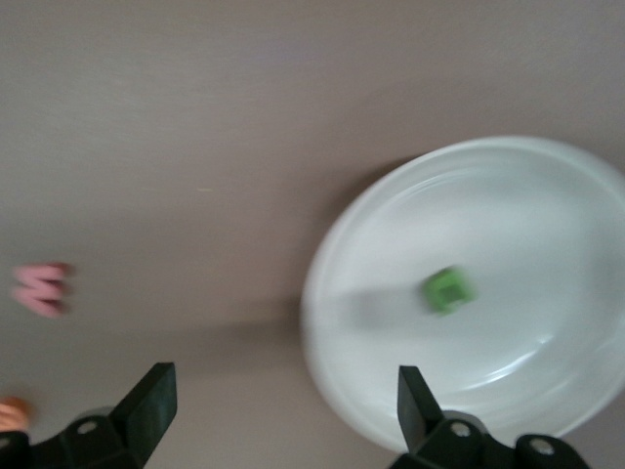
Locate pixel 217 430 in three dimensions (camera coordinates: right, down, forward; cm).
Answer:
(-7.0, 13.8, 26.7)

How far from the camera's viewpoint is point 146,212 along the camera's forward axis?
0.228 metres

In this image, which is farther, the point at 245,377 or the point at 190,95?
the point at 245,377

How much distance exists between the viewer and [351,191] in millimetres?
223

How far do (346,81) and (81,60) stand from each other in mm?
147

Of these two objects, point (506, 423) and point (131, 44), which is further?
point (506, 423)

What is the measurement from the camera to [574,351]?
0.235 metres

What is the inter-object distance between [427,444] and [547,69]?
0.205m

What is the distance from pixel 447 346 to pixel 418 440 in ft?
0.444

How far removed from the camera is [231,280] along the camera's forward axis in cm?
23.8

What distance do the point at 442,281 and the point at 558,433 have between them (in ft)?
0.400

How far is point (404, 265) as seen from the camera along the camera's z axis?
227 millimetres

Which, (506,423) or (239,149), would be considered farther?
(506,423)

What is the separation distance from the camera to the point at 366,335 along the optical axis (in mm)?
238

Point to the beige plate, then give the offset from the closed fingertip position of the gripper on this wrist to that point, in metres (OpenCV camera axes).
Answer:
[508,234], offset (0.125, -0.060, 0.059)

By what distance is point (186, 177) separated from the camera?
22.2 cm

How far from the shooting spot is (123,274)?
0.781 ft

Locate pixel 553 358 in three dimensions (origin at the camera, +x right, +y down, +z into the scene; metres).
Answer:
(0.152, 0.078, 0.239)
